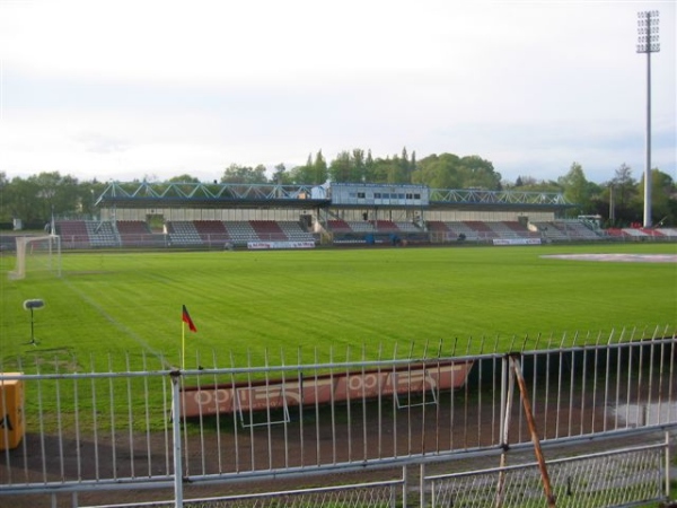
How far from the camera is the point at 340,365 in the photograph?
751 cm

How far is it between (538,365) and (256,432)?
633 cm

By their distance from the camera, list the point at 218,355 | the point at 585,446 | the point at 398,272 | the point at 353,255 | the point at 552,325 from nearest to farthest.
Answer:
the point at 585,446
the point at 218,355
the point at 552,325
the point at 398,272
the point at 353,255

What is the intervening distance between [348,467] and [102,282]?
2868 cm

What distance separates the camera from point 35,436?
1070cm

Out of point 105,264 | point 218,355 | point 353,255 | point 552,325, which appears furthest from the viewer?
point 353,255

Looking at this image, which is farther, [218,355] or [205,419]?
[218,355]

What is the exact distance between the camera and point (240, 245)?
7625 centimetres

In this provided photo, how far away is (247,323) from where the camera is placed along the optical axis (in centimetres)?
2072

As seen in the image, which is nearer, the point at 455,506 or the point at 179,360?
the point at 455,506

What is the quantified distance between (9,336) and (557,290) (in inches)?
844

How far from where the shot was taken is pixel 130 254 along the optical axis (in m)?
60.8

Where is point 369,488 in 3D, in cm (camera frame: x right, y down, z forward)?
(38, 288, 818)

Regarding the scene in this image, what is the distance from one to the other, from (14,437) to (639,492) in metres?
8.74

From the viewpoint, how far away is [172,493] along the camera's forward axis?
839 cm

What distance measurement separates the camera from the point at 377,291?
2869cm

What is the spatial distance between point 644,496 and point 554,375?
6788 millimetres

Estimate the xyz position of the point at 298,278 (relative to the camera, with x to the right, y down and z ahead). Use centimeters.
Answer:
(-212, 128, 3519)

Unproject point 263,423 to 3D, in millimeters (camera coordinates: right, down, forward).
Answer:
(-1255, 2840, 11133)

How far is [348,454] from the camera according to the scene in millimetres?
9875

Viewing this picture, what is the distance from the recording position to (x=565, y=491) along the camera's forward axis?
7.93 m

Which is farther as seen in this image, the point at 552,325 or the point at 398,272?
the point at 398,272

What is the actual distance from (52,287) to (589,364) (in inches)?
990
